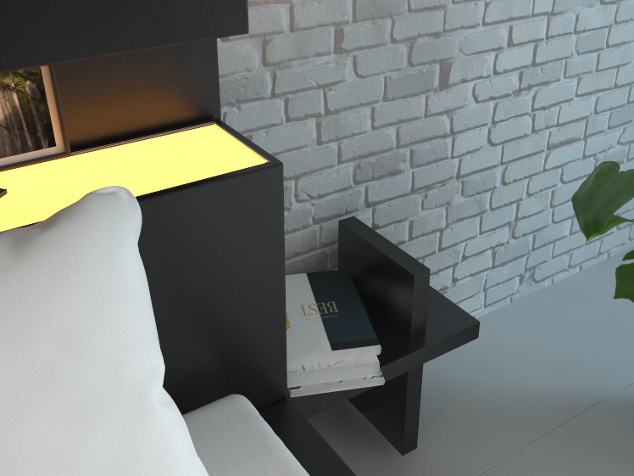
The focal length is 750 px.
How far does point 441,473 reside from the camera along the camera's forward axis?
160 centimetres

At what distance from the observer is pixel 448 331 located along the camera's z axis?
4.93 ft

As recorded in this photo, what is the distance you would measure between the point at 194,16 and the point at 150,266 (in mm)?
353

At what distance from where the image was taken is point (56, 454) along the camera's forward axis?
2.48ft

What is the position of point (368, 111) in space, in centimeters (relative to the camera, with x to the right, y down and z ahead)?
(11, -26, 153)

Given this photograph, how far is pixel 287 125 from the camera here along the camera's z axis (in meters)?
1.43

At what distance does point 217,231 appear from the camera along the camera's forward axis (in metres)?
1.07

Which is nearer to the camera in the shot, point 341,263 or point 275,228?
point 275,228

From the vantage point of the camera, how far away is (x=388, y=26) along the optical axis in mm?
1461

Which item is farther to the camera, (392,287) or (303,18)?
(392,287)

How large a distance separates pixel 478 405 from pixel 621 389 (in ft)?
1.17

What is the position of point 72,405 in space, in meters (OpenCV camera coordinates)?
(-0.24, 0.17, 0.77)

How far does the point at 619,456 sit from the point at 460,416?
1.10 feet

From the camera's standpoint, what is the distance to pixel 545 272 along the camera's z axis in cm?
215

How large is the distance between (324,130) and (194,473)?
80 cm

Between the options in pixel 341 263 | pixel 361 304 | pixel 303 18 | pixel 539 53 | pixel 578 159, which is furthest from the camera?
pixel 578 159

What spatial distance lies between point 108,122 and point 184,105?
13 cm

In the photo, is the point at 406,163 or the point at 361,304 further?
the point at 406,163

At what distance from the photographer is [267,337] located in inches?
47.9

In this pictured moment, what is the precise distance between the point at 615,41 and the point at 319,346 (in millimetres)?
1168

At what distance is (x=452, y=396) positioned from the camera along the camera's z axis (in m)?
1.79

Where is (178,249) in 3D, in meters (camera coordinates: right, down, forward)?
(-0.19, 0.01, 1.05)

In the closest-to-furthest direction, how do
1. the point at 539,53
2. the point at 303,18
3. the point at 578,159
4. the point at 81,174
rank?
the point at 81,174 < the point at 303,18 < the point at 539,53 < the point at 578,159
